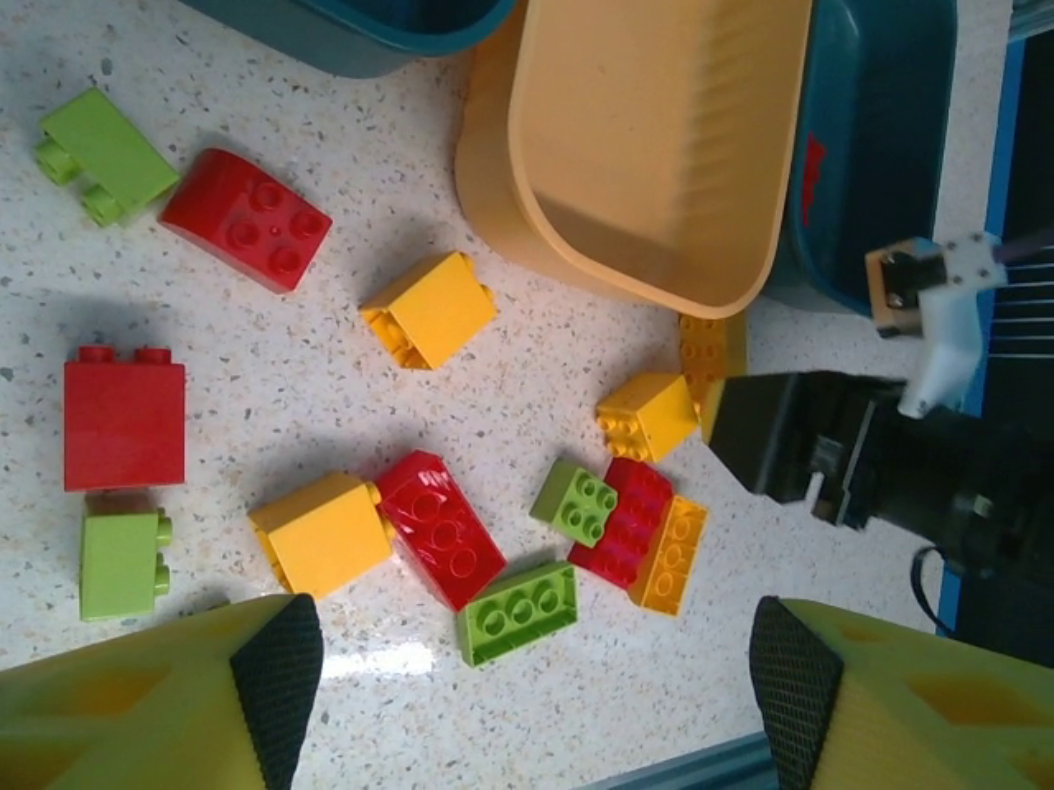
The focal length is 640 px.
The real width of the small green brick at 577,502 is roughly 3.6cm.
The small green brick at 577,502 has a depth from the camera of 31.4cm.
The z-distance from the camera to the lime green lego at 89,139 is 18.4cm.
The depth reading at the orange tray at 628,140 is 34.1cm.
